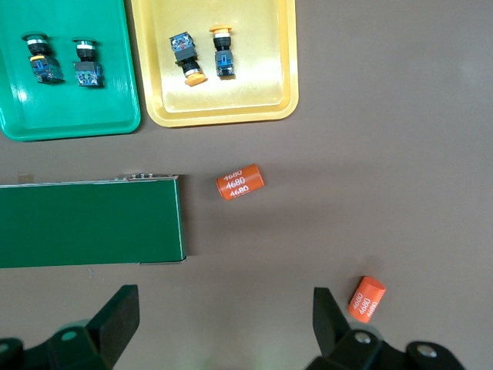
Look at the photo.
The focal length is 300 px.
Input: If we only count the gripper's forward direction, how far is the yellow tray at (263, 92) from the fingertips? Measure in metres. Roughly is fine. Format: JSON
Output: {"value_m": 0.40}
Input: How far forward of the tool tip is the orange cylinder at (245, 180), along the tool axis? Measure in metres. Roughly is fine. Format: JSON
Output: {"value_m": 0.38}
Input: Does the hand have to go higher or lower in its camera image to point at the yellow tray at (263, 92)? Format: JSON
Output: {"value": "up"}
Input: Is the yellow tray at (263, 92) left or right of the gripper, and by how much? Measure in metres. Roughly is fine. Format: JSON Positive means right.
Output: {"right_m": 0.04}
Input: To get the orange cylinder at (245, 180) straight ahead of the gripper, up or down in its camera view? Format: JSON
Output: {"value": "up"}
